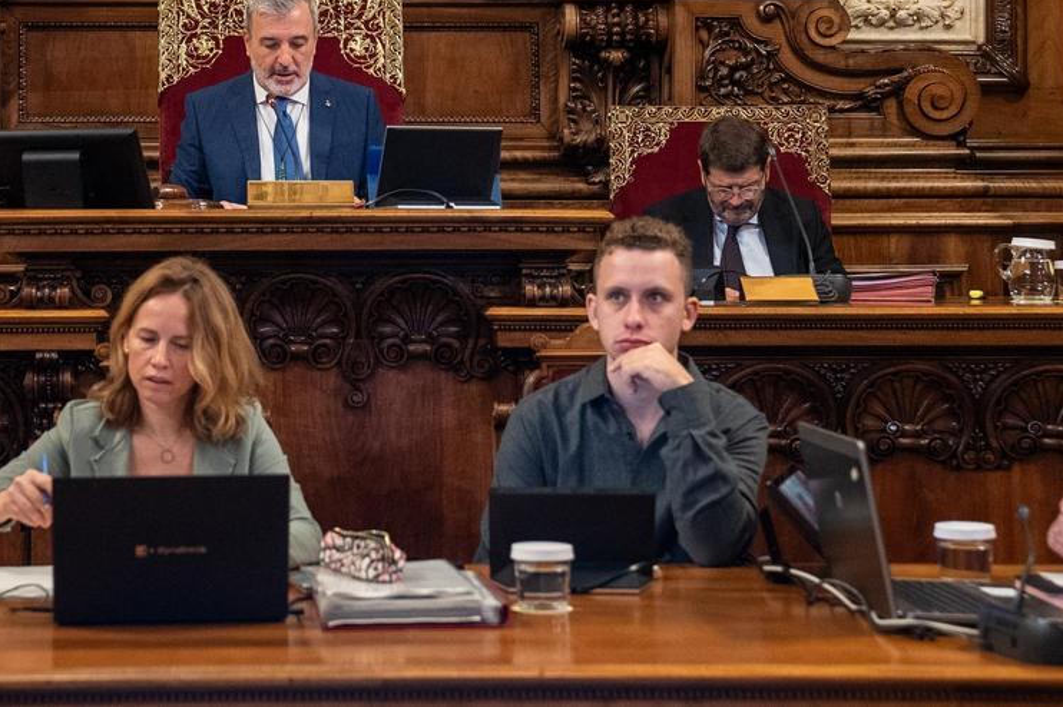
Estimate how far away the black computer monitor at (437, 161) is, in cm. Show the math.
Opposite edges: (379, 166), (500, 167)
True size ≈ 27.7 cm
Size in pixels = √((500 - 379)² + (167 - 166)²) = 121 px
Focal length ≈ 1990 px
Distance from the camera = focal length · true size / size in pixels = 1990 · 27.7 / 121 = 455.6 cm
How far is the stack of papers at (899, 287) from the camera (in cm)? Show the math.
Opposite edges: (850, 284), (937, 284)
True size ≈ 21.3 cm
Size in pixels = 937 - 850 = 87 px
Distance from the camera = focal length · true size / size in pixels = 1990 · 21.3 / 87 = 487.2 cm
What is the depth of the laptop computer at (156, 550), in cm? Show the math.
Opposite edges: (52, 553), (290, 550)
True size ≈ 31.0 cm
Size in pixels = √((290 - 52)² + (553 - 550)²) = 238 px
Distance from the camera = focal length · true size / size in pixels = 1990 · 31.0 / 238 = 259.2 cm
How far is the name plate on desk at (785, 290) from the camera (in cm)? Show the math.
Opposite edges: (742, 290), (816, 290)
True size ≈ 16.6 cm
Size in pixels = 816 - 742 = 74 px
Distance from the camera = focal length · true size / size in pixels = 1990 · 16.6 / 74 = 446.4 cm
